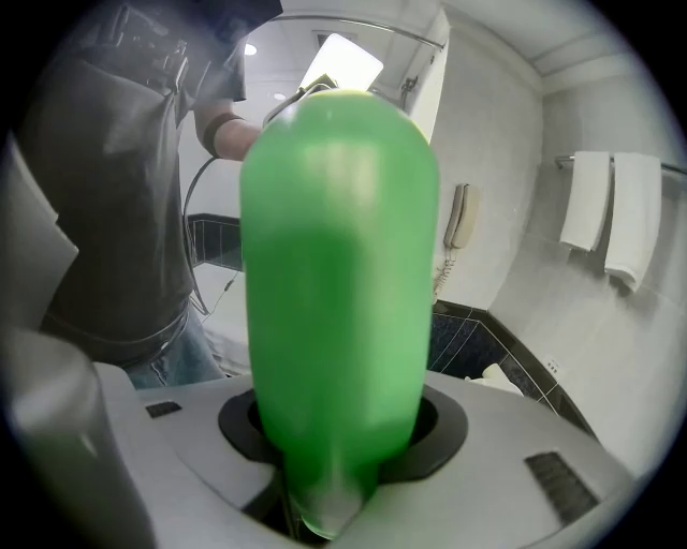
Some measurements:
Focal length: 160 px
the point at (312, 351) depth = 1.9 inches
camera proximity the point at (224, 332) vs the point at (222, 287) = The point at (224, 332)
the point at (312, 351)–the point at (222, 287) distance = 59.3 inches
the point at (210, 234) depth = 48.4 inches
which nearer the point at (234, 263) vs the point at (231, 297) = The point at (231, 297)
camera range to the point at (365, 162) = 1.7 inches
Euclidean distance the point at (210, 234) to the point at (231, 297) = 27.2 inches
